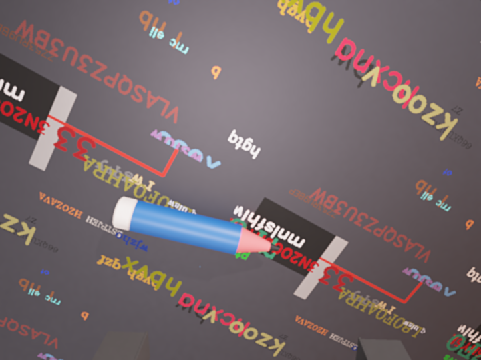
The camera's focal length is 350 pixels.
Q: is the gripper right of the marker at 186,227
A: yes
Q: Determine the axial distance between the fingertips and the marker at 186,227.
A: 6 cm
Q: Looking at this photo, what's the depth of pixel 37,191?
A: 18 cm
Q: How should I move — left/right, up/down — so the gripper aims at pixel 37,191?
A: 11 cm to the left, then 3 cm up
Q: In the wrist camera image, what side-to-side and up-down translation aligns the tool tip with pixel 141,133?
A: 6 cm to the left, then 6 cm up
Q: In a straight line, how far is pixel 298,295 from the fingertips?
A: 9 cm
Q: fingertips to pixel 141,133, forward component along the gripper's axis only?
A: 7 cm
